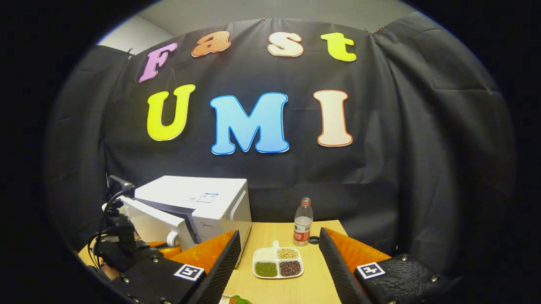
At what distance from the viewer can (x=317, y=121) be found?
2.128 ft

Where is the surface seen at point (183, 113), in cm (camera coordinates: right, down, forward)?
(-40.6, -21.0, 64.3)

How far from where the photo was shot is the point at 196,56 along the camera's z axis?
0.629m

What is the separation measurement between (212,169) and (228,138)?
0.172 m

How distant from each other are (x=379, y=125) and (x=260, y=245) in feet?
2.546

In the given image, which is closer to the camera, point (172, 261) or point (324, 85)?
point (172, 261)

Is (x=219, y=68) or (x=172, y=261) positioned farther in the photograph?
(x=219, y=68)

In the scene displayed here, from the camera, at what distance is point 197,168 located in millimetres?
665

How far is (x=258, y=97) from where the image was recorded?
64.9cm

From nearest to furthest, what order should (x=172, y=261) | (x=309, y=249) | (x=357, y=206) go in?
(x=172, y=261) < (x=309, y=249) < (x=357, y=206)

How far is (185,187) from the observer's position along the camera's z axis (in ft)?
1.572

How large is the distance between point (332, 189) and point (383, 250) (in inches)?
22.13

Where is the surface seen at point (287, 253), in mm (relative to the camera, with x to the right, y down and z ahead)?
(49, 362, 406)

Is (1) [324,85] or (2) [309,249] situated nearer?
(2) [309,249]

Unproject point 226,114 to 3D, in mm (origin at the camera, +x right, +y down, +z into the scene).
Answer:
(-190, -187, 653)

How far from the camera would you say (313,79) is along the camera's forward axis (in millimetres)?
644

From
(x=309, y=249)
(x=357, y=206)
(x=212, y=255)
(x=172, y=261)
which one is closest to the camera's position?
(x=172, y=261)

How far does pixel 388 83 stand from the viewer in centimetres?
57.0

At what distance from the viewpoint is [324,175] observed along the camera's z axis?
0.648 m

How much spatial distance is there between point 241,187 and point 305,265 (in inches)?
14.10

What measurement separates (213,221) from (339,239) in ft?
0.967

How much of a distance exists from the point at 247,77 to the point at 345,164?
0.623 m

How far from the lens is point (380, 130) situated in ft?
2.004
